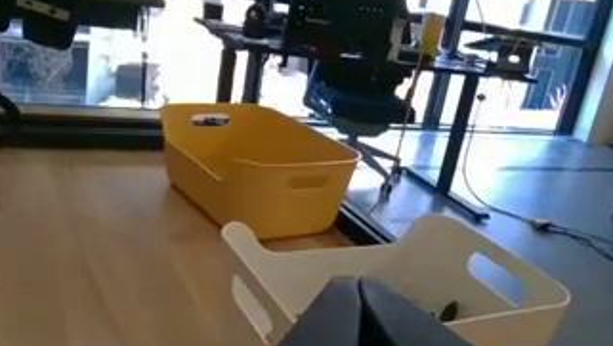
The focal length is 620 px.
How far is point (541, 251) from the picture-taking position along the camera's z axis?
301.3 centimetres

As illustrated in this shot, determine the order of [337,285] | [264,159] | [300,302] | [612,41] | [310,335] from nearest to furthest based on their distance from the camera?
[310,335], [337,285], [300,302], [264,159], [612,41]

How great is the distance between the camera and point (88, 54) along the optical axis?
11.379 ft

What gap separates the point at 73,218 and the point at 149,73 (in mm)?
3278

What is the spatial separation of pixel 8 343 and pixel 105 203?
0.230 metres

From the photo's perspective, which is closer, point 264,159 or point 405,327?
point 405,327

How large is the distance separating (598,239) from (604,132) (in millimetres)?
2350

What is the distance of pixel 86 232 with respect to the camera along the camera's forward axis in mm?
523

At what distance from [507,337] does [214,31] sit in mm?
2394

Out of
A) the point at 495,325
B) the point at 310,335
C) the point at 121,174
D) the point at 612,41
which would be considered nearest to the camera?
the point at 310,335

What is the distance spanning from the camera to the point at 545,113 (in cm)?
531.2

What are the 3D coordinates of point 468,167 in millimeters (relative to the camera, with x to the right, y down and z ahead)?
(1106, -35, 4227)

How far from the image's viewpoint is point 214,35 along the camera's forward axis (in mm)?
2595

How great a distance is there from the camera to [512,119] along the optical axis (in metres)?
5.165

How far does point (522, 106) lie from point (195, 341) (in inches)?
203.26

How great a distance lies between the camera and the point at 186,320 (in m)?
0.426

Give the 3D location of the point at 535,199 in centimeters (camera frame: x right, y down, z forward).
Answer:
(140.0, 16.6, 377.8)

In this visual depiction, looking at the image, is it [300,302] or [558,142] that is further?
[558,142]

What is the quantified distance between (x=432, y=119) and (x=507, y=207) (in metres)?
1.236

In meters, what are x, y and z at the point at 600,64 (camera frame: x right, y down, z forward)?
(2.436, -0.898, 5.149)

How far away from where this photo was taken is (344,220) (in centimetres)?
61.6

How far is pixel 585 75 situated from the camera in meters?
5.279
